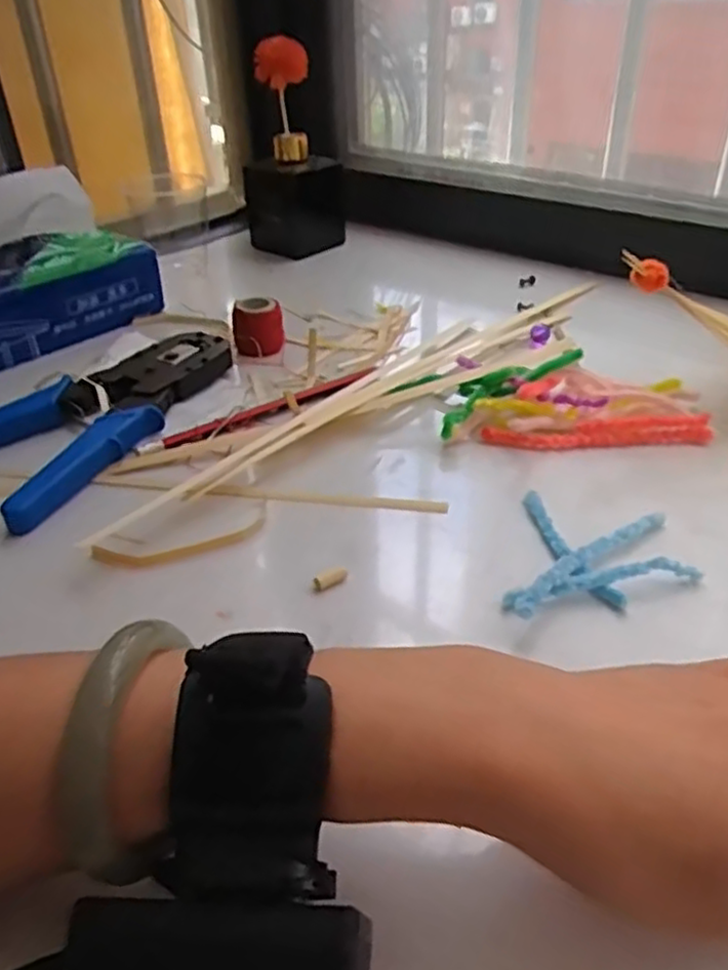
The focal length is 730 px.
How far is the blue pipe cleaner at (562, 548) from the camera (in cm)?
32.6
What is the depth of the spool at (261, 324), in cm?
50.0
